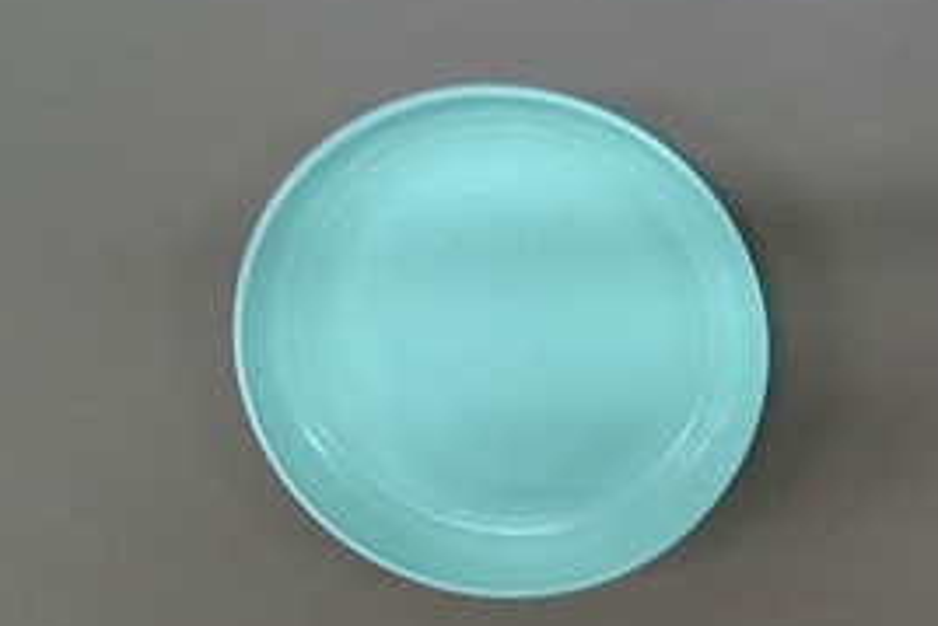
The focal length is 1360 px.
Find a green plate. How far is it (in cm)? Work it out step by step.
Position in the image: (498, 299)
Endpoints: (236, 342), (768, 342)
Apparent span = 768 - 236 = 532 px
Physical span ≈ 19.7 cm
Depth = focal length · physical span / apparent span = 1360 · 19.7 / 532 = 50.4 cm
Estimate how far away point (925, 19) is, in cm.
49.2
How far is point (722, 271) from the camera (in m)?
0.500
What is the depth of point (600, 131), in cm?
48.6
